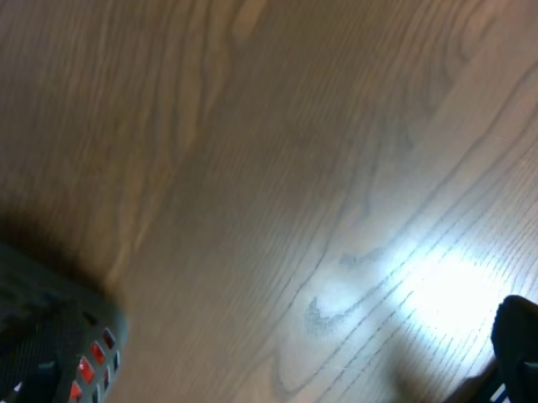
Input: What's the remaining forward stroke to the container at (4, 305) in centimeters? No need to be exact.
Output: Roughly 18 cm
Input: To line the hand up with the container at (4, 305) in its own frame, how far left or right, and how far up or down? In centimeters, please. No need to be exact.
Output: Left by 25 cm; down by 15 cm
